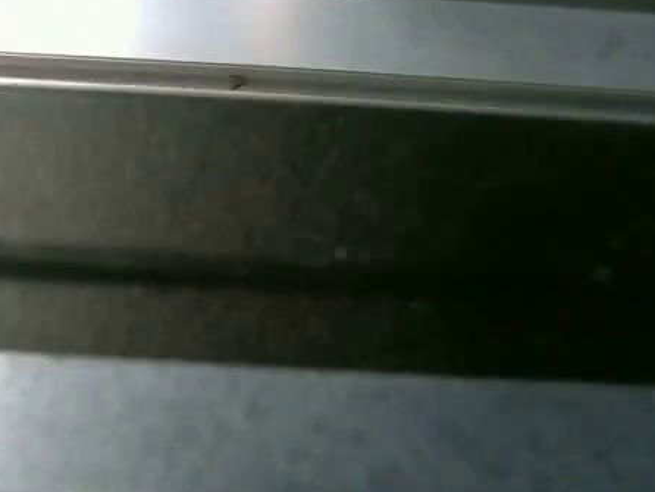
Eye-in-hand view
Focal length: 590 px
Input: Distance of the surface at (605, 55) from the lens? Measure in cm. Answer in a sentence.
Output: In camera coordinates, the surface at (605, 55) has a depth of 22.3 cm.
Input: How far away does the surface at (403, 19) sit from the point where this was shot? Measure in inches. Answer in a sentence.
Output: The camera is separated from the surface at (403, 19) by 8.6 in.
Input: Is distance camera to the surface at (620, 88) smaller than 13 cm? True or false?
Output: False
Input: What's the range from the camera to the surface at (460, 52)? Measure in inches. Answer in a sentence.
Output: The camera sees the surface at (460, 52) at a depth of 8.6 in.
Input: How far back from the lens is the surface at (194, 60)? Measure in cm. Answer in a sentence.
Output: The surface at (194, 60) has a depth from the camera of 20.6 cm.
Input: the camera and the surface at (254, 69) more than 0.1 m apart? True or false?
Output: True
